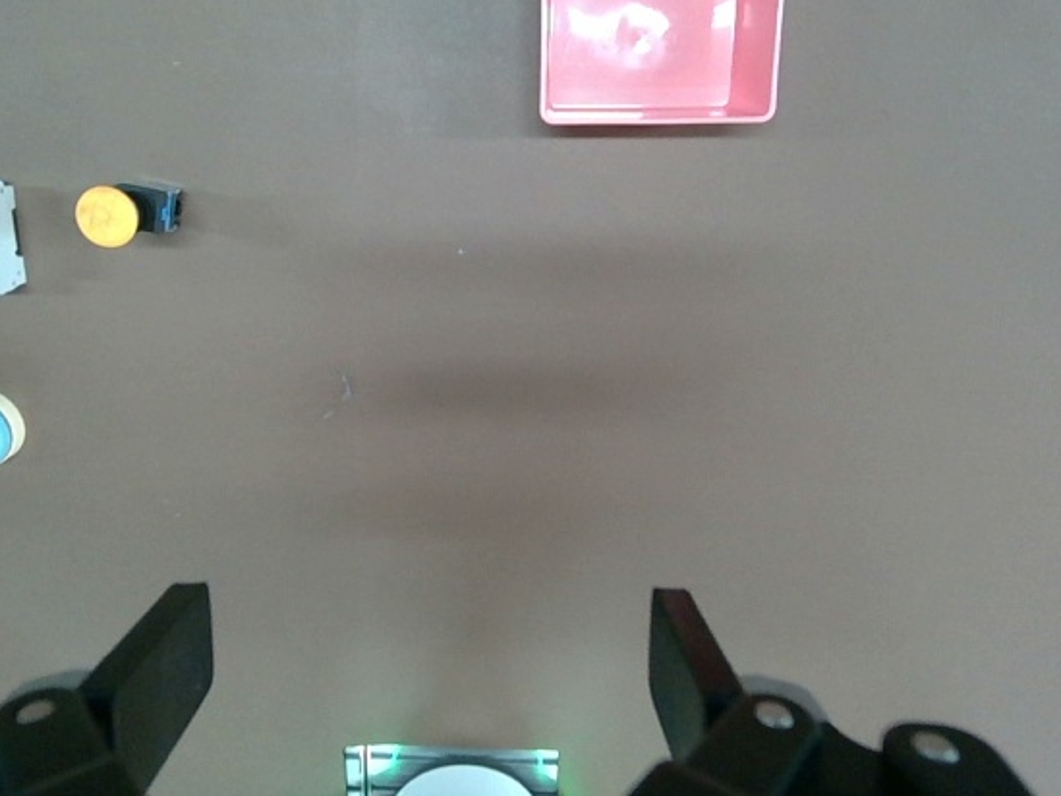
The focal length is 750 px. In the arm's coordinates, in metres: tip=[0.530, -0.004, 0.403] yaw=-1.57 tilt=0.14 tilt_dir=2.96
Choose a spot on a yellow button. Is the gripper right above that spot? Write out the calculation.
Yellow button: pixel (105, 217)
Where the gripper would land: (481, 277)
Offset right in the picture ≈ -0.239 m
Offset up in the picture ≈ 0.055 m
Picture right, in the arm's axes = (cos(yaw), sin(yaw)) = (cos(-1.57), sin(-1.57)) = (0.001, -1.000)
Picture up, in the arm's axes = (-sin(yaw), cos(yaw)) = (1.000, 0.001)
Move = offset right * picture right + offset up * picture up = -0.239 * (0.001, -1.000) + 0.055 * (1.000, 0.001) = (0.055, 0.239) m
Goal = tip + move = (0.530, -0.004) + (0.055, 0.239) = (0.585, 0.235) m
Distance to move = sqrt(0.055^2 + 0.239^2) = 0.245 m
Lined up (within 0.02 m)? 0.245 >= 0.02, so no
